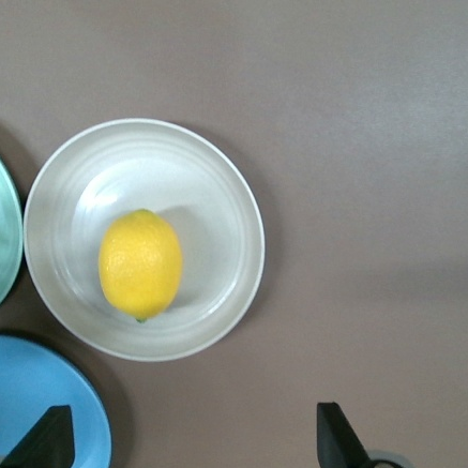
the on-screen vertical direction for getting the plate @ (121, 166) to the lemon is down
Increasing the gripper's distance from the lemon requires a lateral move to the right.
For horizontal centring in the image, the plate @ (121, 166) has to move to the right.
